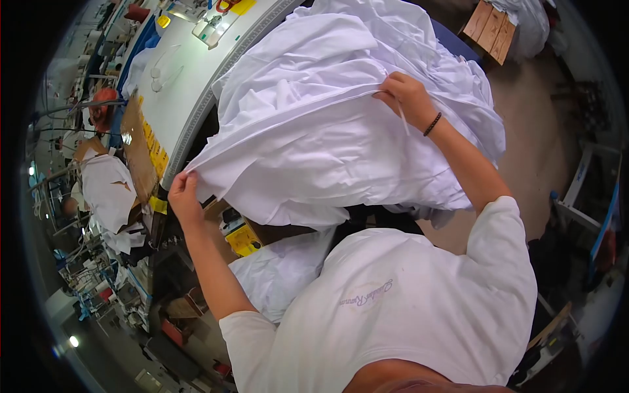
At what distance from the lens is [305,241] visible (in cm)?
86.6

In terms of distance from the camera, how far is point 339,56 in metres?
0.34

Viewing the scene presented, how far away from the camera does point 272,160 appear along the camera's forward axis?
34.3 centimetres

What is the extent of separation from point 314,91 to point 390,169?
0.708ft

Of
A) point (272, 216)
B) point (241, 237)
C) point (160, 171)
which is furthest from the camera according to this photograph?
point (241, 237)

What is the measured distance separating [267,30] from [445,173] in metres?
0.58

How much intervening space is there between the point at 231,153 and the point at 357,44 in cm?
32.1

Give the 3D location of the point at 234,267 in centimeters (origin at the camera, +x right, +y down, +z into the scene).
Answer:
(-45.6, 35.1, 85.8)

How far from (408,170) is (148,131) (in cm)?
88.7

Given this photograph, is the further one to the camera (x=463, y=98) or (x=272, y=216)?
(x=272, y=216)

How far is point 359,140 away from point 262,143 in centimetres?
17.4

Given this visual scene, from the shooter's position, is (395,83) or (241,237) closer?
(395,83)

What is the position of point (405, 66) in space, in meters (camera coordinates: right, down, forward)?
(0.165, -0.276, 0.344)

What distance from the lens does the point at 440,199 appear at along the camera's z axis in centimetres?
42.4

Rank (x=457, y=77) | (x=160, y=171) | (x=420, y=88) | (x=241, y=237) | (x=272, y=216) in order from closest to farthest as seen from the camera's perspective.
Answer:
(x=420, y=88), (x=457, y=77), (x=272, y=216), (x=160, y=171), (x=241, y=237)

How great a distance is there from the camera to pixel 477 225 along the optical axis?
0.802 ft

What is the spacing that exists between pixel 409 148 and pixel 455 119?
0.13 m

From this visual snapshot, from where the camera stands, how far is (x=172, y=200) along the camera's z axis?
0.28 metres

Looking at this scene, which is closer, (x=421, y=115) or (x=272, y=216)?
(x=421, y=115)

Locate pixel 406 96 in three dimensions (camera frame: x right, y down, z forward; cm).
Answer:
(11.7, -14.7, 26.2)

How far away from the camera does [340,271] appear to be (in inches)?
11.65

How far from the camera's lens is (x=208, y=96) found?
1.469 ft

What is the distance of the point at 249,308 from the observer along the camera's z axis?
1.056 feet
